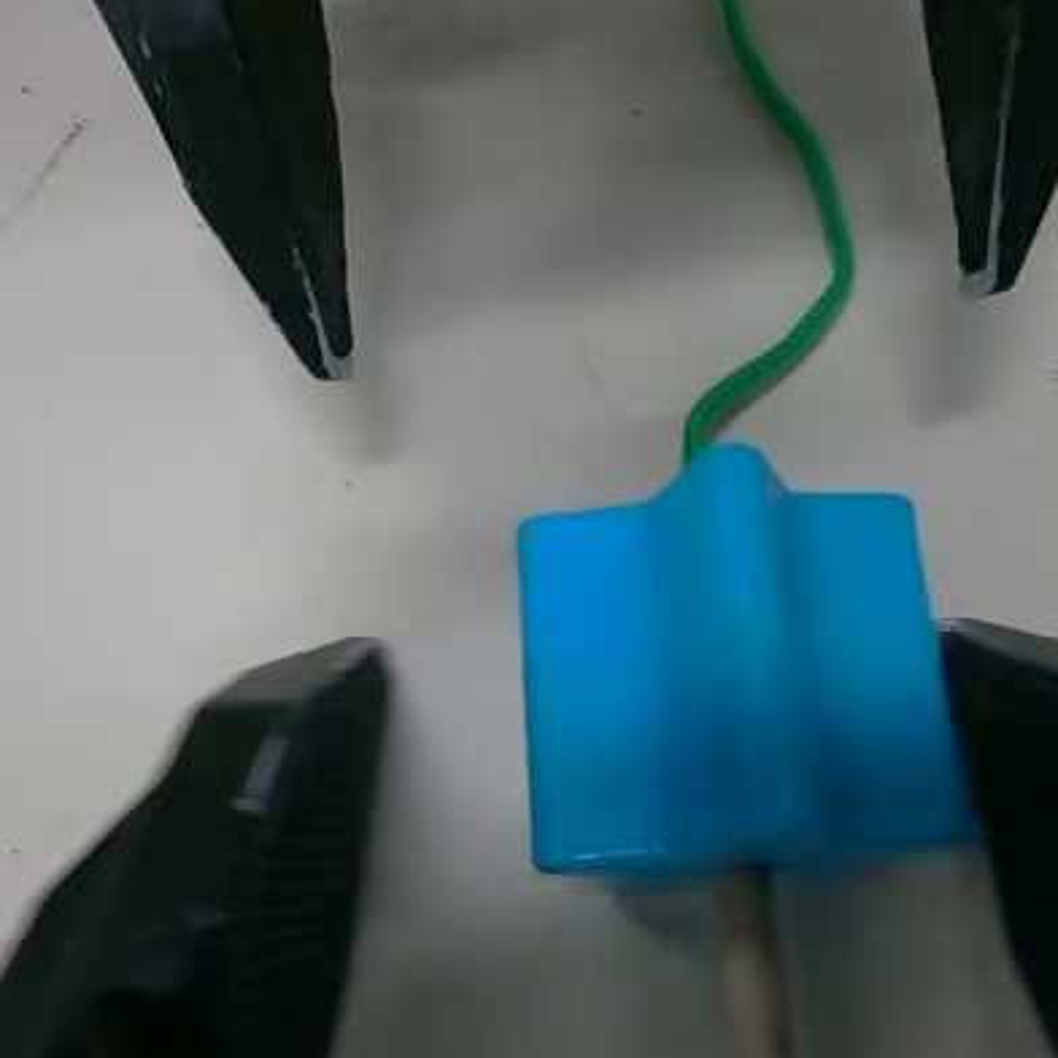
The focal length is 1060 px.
To grasp the blue block at pixel column 738, row 686, the gripper must open about 3.4 centimeters.
In camera coordinates, the blue block at pixel column 738, row 686 has a depth of 8.0 centimeters.
